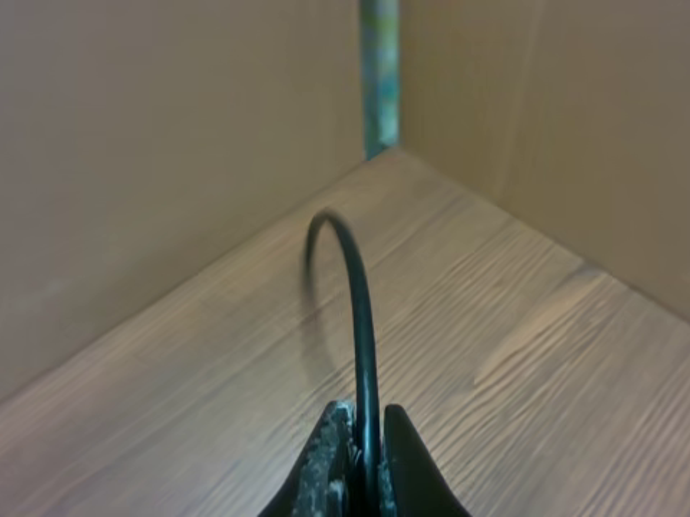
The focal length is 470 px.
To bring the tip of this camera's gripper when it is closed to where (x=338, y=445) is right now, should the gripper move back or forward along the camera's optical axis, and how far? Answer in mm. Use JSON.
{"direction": "back", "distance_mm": 21}

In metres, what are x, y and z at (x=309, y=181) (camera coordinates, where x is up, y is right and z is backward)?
(0.122, -0.054, -0.743)

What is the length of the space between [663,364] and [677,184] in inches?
8.25

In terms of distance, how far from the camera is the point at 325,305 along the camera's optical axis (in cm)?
62.4

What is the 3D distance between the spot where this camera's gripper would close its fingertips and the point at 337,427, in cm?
1.7

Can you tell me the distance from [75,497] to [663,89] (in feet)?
2.415

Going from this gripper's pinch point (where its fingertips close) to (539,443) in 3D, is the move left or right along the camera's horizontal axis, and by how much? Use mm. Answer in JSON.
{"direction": "right", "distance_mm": 202}

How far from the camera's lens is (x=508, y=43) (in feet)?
1.777

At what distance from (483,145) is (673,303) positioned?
12.84 inches

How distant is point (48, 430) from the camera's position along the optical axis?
55.9 cm

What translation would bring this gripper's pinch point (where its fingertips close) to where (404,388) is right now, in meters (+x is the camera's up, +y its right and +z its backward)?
(-0.117, 0.064, -0.445)

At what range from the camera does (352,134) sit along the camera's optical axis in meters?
0.750

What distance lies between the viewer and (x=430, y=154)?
765 millimetres

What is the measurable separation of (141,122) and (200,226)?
166 millimetres

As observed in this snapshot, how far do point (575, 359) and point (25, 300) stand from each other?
628mm

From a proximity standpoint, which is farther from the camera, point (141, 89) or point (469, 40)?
point (469, 40)

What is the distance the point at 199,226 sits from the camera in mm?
639

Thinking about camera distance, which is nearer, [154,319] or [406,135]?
[154,319]

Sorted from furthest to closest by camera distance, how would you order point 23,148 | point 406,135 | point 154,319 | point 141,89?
point 406,135
point 154,319
point 141,89
point 23,148

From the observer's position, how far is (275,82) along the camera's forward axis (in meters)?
0.600

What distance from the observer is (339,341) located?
58.9 cm

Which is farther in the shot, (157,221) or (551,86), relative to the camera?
(157,221)

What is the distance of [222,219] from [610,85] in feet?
1.661

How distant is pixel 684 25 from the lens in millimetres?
396

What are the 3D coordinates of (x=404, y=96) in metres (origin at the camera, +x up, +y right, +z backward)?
(0.258, 0.096, -0.737)

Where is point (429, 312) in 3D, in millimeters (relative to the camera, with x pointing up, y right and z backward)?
(-70, 110, -600)

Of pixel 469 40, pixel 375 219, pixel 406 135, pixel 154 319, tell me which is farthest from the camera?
pixel 406 135
